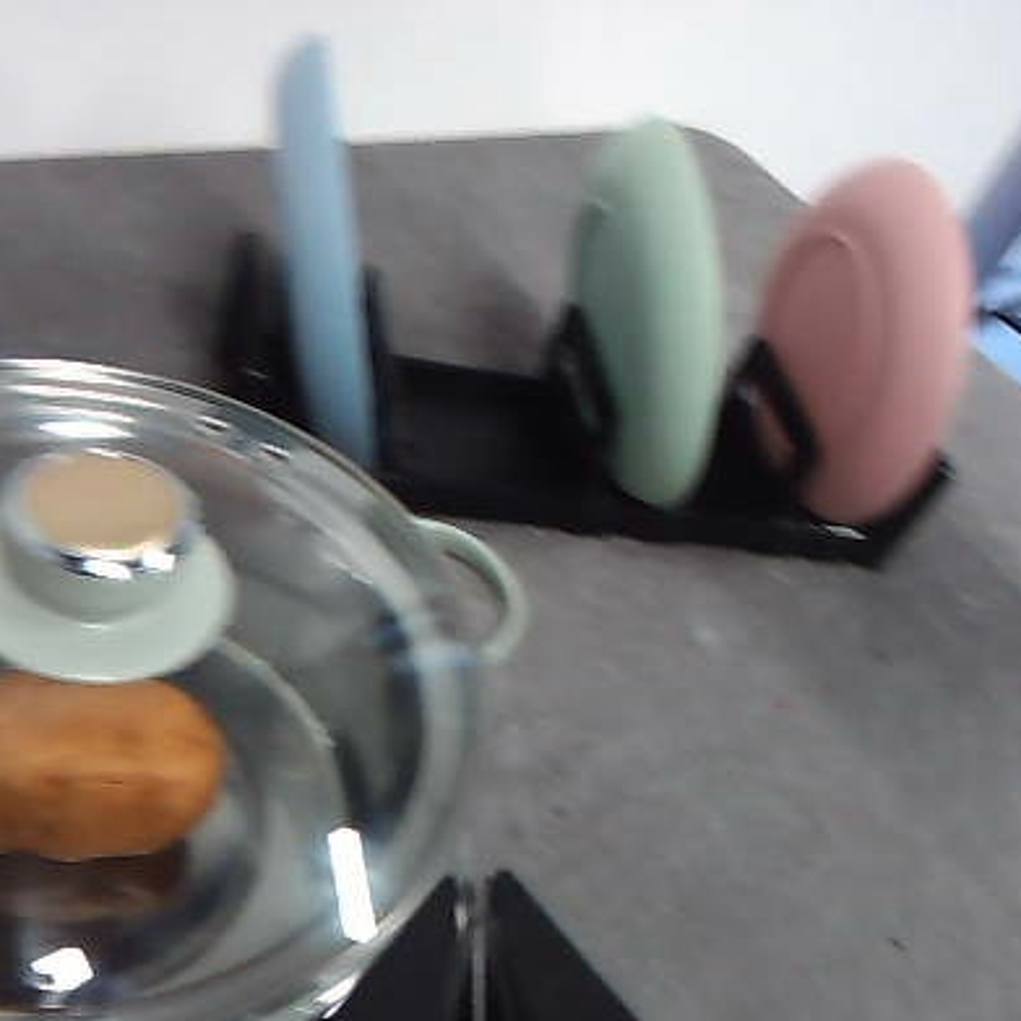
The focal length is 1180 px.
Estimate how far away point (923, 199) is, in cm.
57.8
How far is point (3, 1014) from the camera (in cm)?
27.1
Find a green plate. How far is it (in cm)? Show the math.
Pixel: (649, 261)
Edges: (637, 126), (662, 506)
Apparent size = √((662 - 637)² + (506 - 126)²) = 381 px
Physical size ≈ 19.3 cm
Distance = focal length × physical size / apparent size = 1180 × 19.3 / 381 = 59.8 cm
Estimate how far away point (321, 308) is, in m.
0.492
